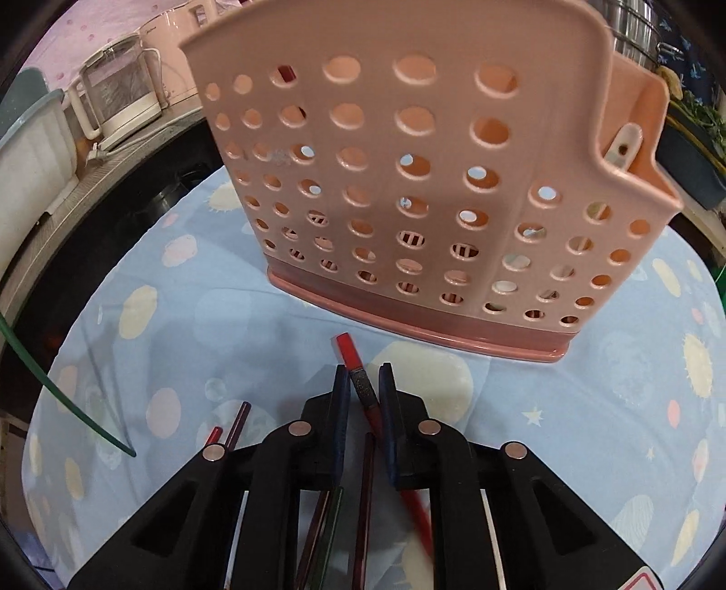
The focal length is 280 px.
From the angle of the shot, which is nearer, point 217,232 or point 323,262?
point 323,262

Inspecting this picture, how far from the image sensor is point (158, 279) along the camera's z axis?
17.9 cm

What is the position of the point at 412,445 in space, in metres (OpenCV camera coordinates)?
(0.014, 0.041, 0.074)

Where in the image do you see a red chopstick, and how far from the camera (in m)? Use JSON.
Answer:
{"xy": [351, 354], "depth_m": 0.132}

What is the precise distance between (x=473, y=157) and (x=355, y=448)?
0.116 meters

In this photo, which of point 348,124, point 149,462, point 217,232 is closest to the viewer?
point 348,124

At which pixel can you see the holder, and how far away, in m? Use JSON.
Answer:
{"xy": [431, 182], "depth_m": 0.074}

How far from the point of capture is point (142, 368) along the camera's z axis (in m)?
0.138

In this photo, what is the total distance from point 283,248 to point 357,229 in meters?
0.051

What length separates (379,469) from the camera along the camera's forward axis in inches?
4.13

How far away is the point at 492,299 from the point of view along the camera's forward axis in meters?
0.104

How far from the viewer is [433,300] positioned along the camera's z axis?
0.119 m

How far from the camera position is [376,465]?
106 millimetres

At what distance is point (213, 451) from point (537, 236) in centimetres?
11.8

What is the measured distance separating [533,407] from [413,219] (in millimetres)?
103

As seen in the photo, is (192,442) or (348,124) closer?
(348,124)

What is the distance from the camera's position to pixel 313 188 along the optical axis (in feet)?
0.314

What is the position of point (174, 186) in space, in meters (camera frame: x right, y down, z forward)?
(-0.354, -0.219, 0.399)

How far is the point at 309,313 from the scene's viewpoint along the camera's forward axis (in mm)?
152
